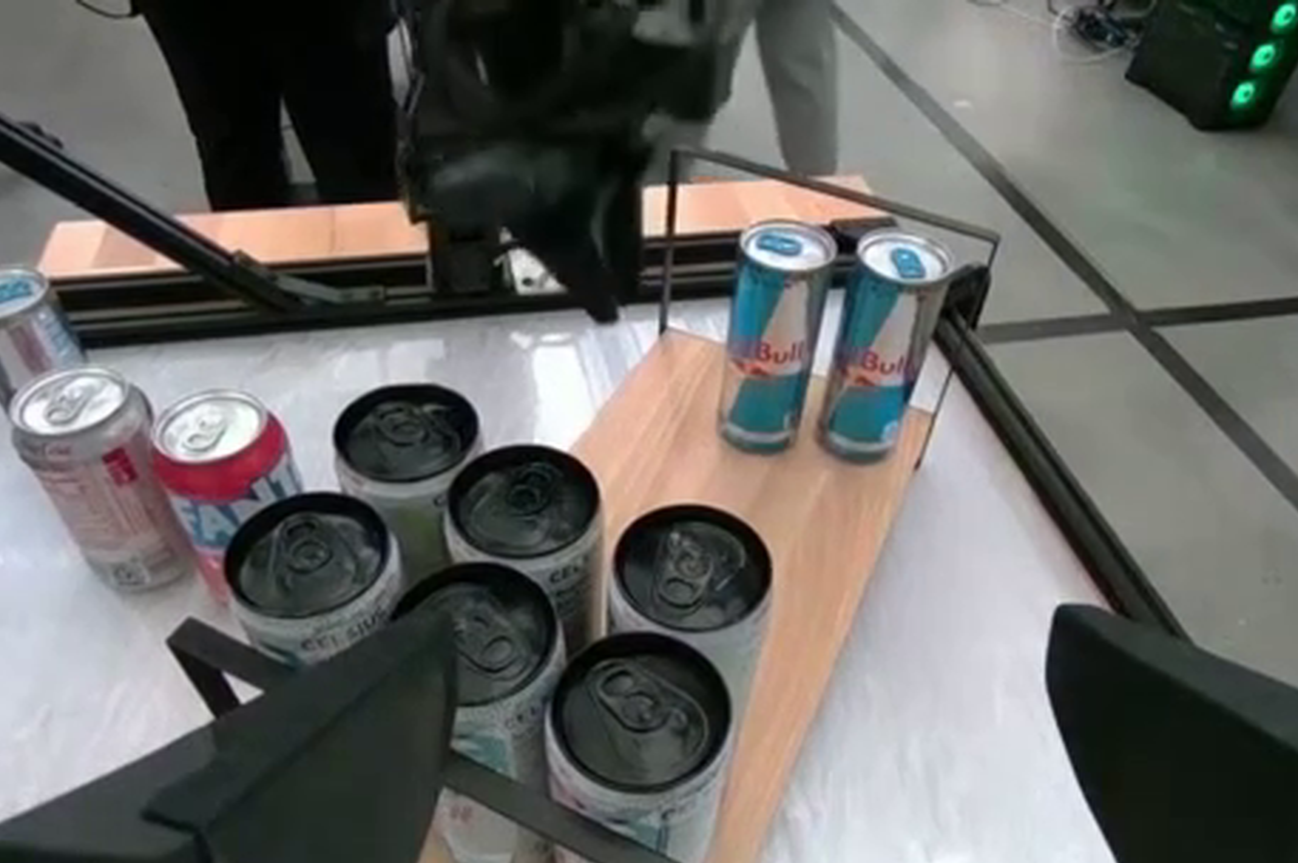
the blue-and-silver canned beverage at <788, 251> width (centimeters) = 5
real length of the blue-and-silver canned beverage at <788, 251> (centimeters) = 14
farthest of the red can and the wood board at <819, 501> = wood board
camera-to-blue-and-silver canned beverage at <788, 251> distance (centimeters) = 50
